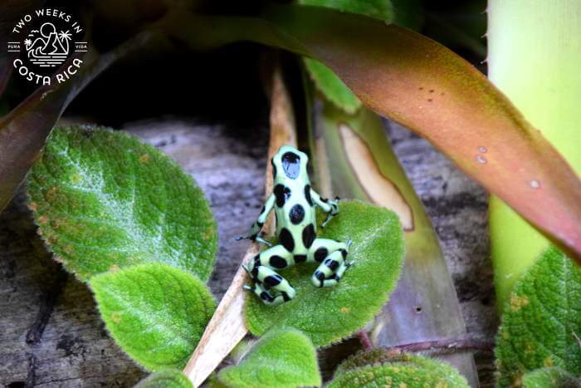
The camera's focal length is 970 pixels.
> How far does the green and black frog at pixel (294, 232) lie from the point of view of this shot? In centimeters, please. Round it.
26 cm
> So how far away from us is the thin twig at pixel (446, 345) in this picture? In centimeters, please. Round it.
25 cm
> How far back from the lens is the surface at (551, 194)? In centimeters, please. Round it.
22 cm
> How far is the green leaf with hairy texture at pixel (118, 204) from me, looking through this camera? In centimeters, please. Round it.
25 cm
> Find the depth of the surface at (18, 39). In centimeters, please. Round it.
26 cm
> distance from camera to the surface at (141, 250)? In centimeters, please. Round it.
25 cm
